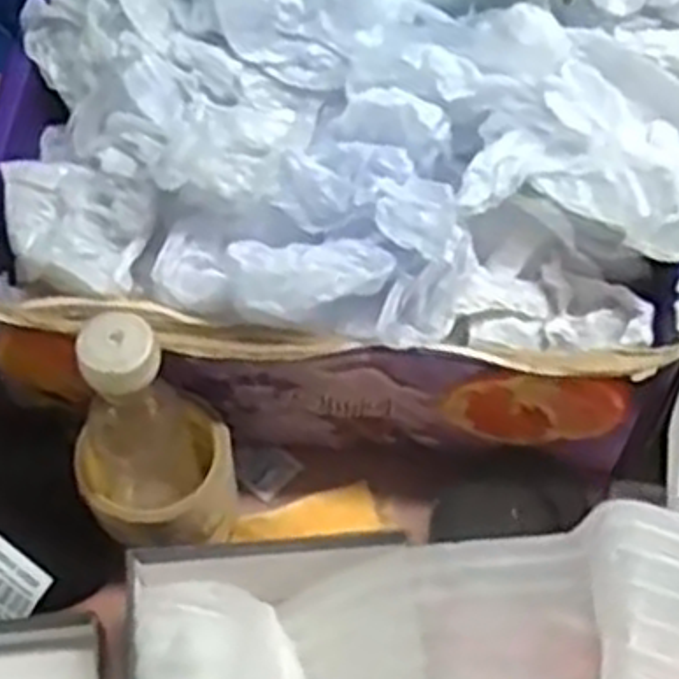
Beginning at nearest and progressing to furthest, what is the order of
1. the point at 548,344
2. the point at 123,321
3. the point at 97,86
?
the point at 123,321 < the point at 548,344 < the point at 97,86

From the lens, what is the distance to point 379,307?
2.105ft

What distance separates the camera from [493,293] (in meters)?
0.658

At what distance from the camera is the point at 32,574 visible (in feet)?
2.232

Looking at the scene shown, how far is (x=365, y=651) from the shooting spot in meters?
0.628

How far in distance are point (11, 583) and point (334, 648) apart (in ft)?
0.632

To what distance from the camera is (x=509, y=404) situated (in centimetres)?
67.9

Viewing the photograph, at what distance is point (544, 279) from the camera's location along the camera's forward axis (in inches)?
26.37

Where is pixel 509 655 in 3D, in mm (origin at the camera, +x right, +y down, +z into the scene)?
(85, 158, 590)

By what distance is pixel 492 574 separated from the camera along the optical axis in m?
0.620

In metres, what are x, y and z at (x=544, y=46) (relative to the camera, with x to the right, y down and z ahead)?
(0.109, -0.155, 0.680)

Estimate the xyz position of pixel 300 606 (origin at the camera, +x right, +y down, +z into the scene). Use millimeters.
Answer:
(-21, 150, 660)

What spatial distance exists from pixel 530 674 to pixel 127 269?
0.299 metres

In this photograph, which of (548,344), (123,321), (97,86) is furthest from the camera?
(97,86)

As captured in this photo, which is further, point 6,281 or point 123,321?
point 6,281

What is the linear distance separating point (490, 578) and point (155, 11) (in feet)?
1.322

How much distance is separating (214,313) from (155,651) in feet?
0.607

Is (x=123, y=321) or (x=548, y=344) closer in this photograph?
(x=123, y=321)

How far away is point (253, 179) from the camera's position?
0.638 meters

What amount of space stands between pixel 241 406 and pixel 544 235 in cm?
19.9

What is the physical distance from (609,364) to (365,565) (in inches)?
6.60

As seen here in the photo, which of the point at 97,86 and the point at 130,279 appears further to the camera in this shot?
the point at 97,86

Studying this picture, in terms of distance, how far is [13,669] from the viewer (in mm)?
654
